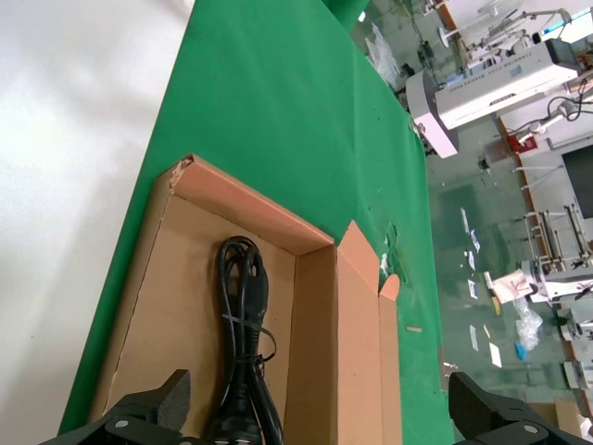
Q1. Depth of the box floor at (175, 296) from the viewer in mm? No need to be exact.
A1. 275

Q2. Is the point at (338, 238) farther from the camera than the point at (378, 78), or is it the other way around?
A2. point at (378, 78)

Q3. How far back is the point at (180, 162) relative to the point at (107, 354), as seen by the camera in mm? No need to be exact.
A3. 37

